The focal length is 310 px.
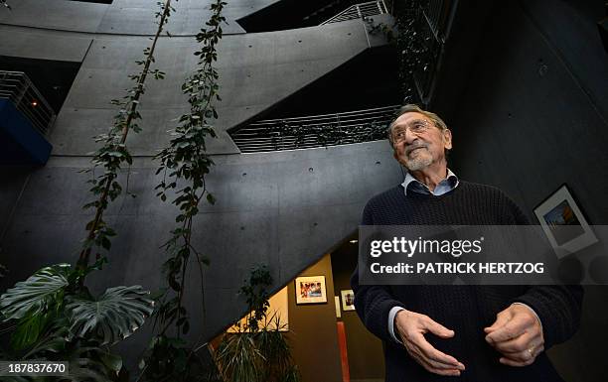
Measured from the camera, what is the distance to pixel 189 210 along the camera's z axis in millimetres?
3914

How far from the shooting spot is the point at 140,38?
264 inches

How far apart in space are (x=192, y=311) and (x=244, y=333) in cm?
85

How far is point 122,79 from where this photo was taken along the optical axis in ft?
19.9

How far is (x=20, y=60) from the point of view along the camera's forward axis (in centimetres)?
595

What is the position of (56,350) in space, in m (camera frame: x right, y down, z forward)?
(-1.55, 1.00, 1.92)

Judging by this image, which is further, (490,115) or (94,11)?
(94,11)

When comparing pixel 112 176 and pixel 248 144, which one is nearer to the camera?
pixel 112 176

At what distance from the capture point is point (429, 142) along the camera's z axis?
1.14 m

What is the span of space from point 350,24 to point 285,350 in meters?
6.83

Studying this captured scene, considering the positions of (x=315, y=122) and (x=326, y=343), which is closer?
(x=326, y=343)

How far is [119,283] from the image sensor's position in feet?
13.9

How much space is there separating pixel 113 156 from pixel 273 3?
632 cm

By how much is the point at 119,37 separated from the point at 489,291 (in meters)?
8.16

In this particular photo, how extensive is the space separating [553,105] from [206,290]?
14.1 ft

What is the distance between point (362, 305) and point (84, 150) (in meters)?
5.81

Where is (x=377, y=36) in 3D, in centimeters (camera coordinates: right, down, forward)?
(162, -343, 682)

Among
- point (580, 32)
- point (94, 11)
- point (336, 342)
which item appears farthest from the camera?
point (94, 11)

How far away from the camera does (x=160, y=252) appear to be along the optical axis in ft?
14.7

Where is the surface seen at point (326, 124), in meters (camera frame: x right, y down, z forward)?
(0.47, -1.39, 6.43)

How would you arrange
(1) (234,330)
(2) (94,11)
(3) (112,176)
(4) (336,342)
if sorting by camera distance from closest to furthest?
(3) (112,176) < (1) (234,330) < (4) (336,342) < (2) (94,11)

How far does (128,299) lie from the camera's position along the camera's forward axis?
2633 millimetres

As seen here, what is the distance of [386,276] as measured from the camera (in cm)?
97
